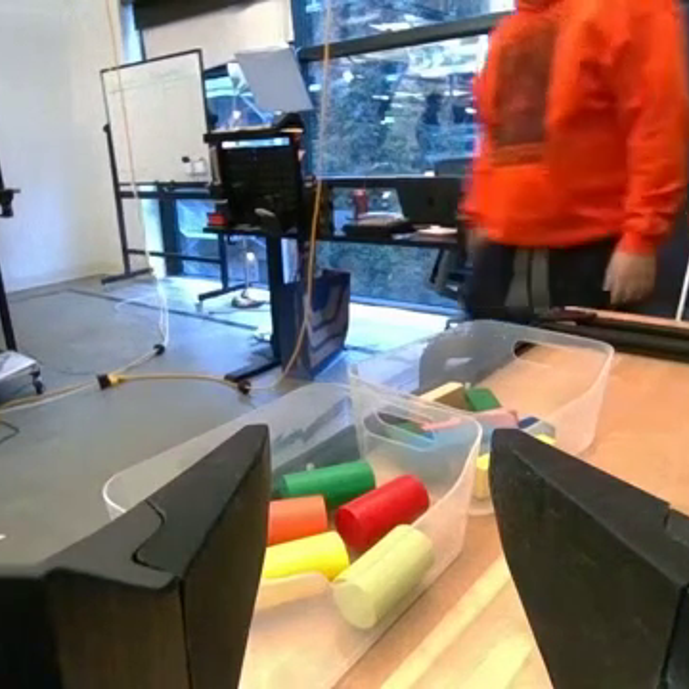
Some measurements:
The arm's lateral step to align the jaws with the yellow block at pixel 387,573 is 3 centimeters right.
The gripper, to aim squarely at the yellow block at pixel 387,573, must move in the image down.
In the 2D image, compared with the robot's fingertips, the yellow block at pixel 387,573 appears lower.
